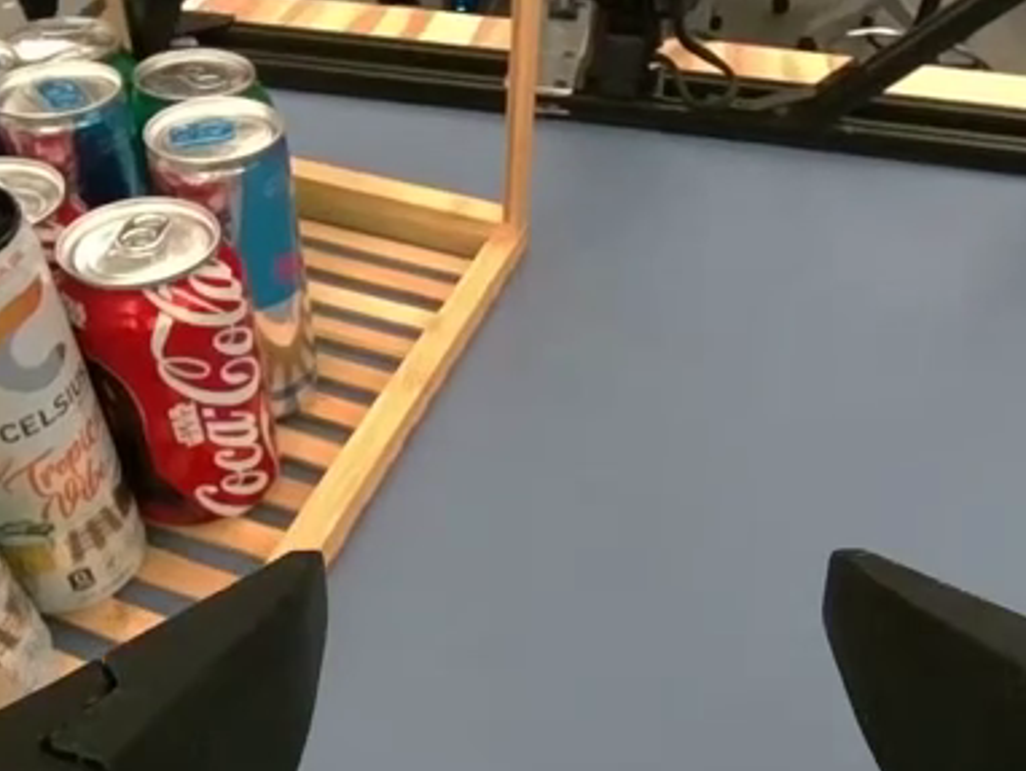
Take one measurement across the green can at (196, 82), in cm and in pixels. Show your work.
Physical size ~ 4.8 cm
Endpoints: (136, 92), (252, 73)
Size in pixels = sqrt((252 - 136)**2 + (92 - 73)**2) = 118 px
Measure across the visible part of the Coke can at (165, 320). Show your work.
Physical size ~ 12.7 cm
Endpoints: (126, 203), (230, 514)
Size in pixels = sqrt((230 - 126)**2 + (514 - 203)**2) = 328 px
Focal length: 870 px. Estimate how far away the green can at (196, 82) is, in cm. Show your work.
Depth = focal length * physical size / size in pixels = 870 * 4.8 / 118 = 35.4 cm
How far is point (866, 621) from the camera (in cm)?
9.6
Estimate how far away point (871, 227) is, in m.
0.554
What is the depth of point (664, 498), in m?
0.395
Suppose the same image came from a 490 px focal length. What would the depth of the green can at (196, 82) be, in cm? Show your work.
Depth = focal length * physical size / size in pixels = 490 * 4.8 / 118 = 19.9 cm
